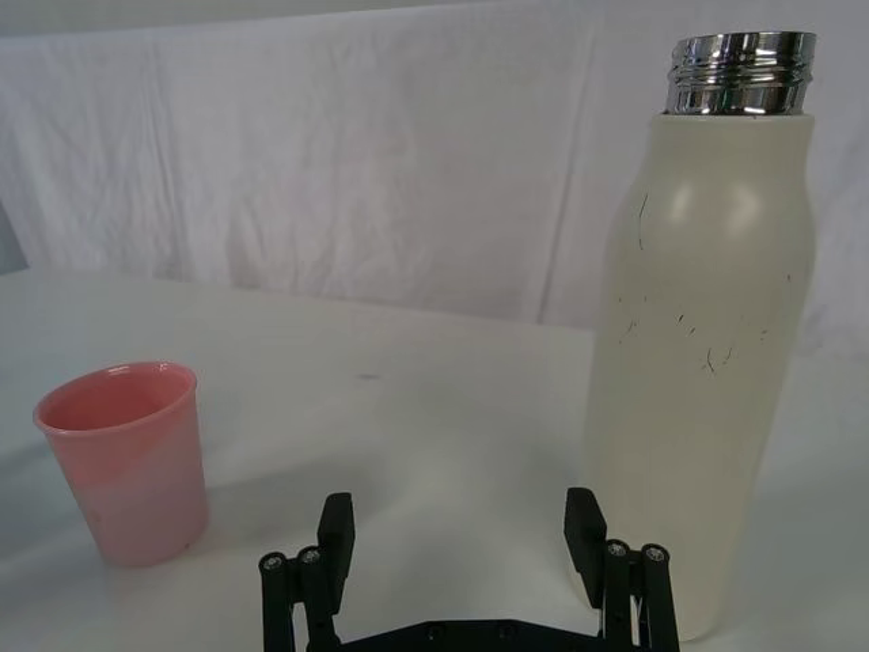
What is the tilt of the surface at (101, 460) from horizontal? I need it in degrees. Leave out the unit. 81
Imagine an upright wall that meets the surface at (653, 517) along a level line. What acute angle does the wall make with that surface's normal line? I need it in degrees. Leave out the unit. 90
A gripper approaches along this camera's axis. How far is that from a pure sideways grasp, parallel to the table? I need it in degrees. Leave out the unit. 22
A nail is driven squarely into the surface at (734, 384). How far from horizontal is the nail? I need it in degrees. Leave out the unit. 2
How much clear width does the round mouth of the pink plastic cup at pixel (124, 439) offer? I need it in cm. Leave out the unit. 6.1
